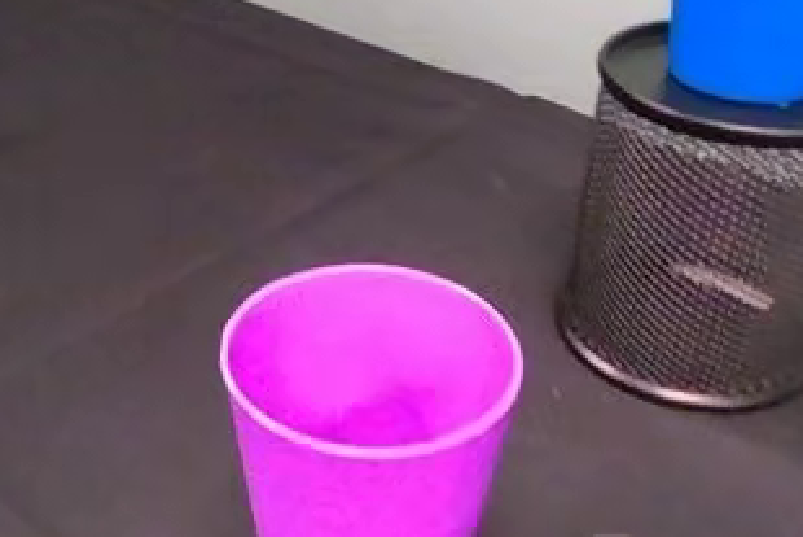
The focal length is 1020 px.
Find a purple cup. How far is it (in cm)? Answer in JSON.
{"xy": [371, 377], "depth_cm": 25.2}
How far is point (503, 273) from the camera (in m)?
0.382
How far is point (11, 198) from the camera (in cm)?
42.9
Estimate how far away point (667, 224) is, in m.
0.296
